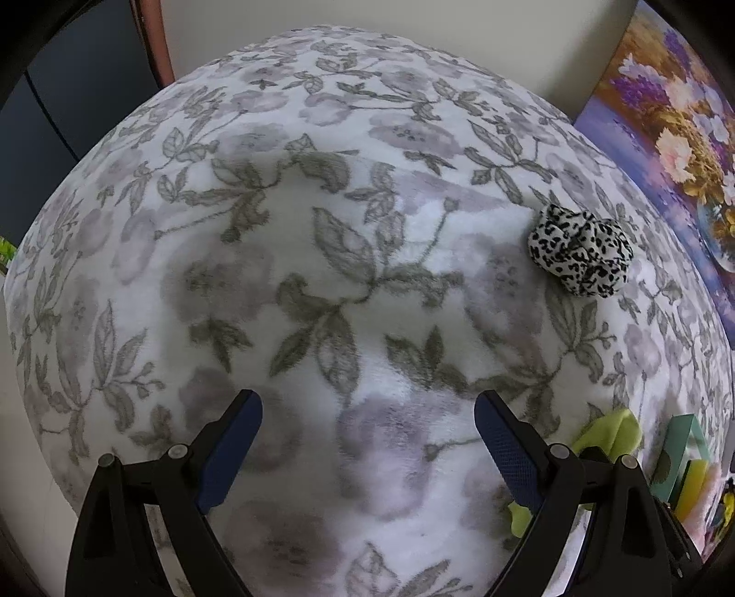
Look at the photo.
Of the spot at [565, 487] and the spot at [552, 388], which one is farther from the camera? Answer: spot at [552, 388]
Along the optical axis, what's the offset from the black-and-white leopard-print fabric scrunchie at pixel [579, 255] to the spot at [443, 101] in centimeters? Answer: 8.2
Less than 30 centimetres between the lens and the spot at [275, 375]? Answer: Yes
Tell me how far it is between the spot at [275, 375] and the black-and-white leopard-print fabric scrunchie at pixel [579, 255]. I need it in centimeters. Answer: 18.7
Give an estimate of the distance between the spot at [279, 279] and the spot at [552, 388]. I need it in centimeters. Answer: 16.7
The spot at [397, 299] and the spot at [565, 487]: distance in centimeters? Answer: 11.4
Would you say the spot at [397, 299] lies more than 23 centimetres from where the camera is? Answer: No
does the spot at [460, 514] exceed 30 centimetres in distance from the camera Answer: No
